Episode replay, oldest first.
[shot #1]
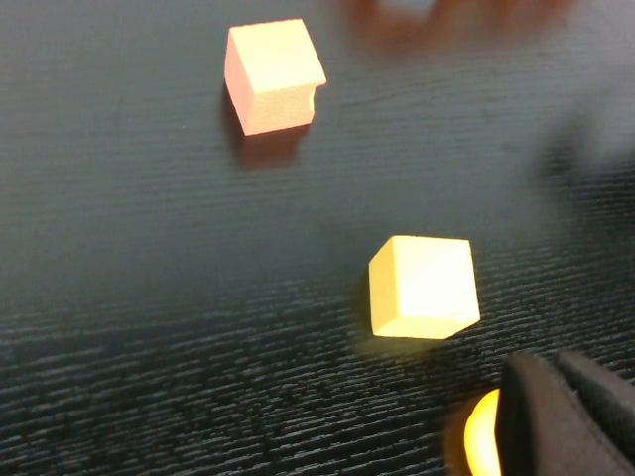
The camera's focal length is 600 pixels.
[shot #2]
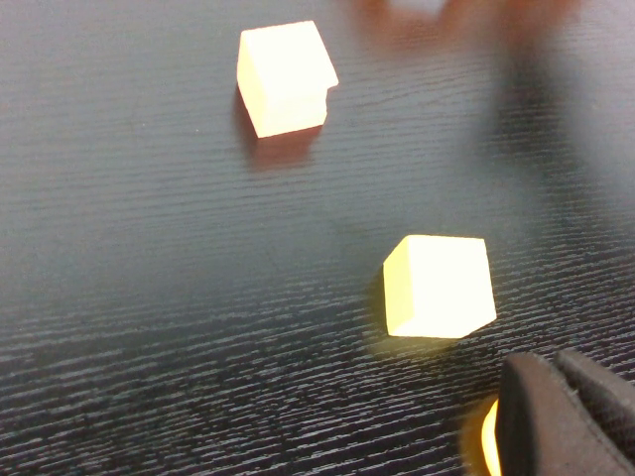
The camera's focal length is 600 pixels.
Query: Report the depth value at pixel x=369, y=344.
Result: roughly 10.9 inches
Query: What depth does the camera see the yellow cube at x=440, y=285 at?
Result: roughly 10.1 inches
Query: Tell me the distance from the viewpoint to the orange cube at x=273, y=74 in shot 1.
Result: roughly 11.2 inches
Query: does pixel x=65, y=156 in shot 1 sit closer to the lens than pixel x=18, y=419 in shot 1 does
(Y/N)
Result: N
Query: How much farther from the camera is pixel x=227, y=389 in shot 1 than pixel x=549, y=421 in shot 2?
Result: 6.7 inches
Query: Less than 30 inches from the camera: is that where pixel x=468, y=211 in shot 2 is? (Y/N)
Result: Y
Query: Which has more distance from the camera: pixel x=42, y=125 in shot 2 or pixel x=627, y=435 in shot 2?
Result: pixel x=42, y=125 in shot 2
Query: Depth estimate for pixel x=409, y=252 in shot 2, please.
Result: roughly 10.3 inches
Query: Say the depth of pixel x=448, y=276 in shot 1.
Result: roughly 10.2 inches
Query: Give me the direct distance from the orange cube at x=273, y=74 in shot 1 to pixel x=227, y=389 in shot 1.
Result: roughly 5.7 inches
